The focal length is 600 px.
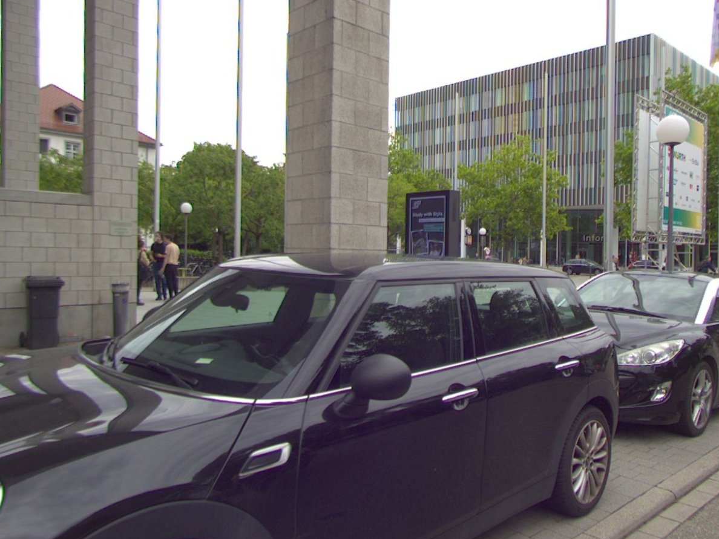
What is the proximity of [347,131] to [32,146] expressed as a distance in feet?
36.1

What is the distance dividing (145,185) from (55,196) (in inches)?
684

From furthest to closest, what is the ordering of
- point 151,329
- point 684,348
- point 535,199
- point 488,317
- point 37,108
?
point 535,199 → point 37,108 → point 684,348 → point 488,317 → point 151,329

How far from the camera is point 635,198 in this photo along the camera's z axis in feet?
47.9

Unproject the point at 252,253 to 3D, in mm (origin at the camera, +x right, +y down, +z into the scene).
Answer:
(-581, -86, 3320)

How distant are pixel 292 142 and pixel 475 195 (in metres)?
39.5

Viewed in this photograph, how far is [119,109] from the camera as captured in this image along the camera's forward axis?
30.2 feet

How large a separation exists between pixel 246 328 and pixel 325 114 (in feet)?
6.84

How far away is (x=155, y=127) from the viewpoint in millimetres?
20805

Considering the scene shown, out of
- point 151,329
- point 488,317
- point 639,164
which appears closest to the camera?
point 151,329

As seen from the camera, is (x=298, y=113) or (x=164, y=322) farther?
(x=298, y=113)

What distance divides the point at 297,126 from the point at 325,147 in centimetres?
43

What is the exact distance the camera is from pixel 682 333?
4957mm

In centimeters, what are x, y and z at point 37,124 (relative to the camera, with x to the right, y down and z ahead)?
(-698, -305, 1339)

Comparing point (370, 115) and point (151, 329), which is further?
point (370, 115)

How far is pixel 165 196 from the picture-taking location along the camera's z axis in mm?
26113

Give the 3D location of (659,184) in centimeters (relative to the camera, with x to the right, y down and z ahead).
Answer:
(796, -216, 1549)

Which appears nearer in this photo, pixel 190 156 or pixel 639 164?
pixel 639 164

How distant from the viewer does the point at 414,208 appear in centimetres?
1171

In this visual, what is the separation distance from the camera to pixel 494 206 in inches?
1649

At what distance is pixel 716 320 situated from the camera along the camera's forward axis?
5.39 metres

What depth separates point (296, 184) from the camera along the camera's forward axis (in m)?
5.22

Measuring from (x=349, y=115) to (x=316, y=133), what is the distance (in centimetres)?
31
